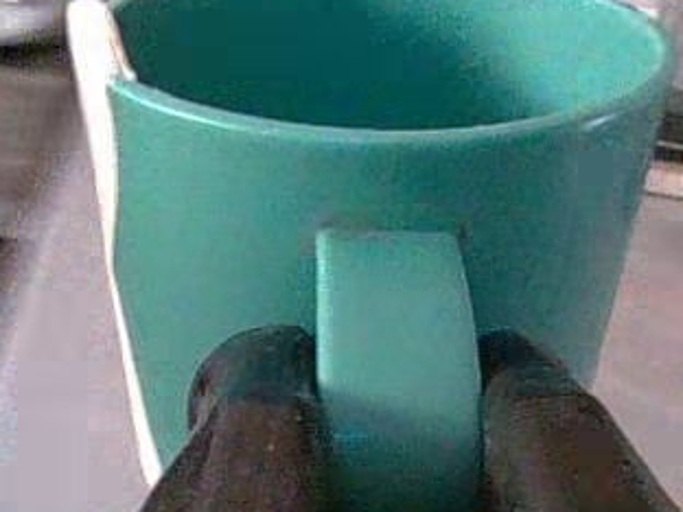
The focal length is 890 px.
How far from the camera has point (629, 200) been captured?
4.42 inches

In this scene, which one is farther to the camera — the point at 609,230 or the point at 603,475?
the point at 609,230

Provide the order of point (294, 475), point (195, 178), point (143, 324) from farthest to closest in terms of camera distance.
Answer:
point (143, 324), point (195, 178), point (294, 475)

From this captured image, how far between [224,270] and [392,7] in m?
0.081

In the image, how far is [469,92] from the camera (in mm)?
165

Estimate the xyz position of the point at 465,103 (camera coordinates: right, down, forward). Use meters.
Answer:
(0.022, -0.028, 0.166)

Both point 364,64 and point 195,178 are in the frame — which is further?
point 364,64

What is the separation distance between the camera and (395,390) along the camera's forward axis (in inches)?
3.01

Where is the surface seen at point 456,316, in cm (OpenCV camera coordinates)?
(1.0, 0.6, 8.2)

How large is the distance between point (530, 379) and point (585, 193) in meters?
0.032

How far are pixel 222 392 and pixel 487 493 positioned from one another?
0.024 meters

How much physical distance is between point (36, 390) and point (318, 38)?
0.182 m

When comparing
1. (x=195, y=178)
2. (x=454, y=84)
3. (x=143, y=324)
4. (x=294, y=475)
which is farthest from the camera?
(x=454, y=84)

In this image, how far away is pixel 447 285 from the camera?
0.085 metres

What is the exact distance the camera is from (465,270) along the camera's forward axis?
0.096 metres

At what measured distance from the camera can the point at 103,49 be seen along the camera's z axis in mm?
111

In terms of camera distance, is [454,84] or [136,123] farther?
[454,84]

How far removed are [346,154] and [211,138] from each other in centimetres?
1.5

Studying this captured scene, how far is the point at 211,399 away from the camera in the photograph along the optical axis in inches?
3.09

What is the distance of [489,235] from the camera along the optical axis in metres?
0.096

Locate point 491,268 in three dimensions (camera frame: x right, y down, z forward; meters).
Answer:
(0.016, 0.001, 0.098)

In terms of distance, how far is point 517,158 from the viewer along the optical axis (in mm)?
93

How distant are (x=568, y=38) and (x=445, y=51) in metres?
0.025
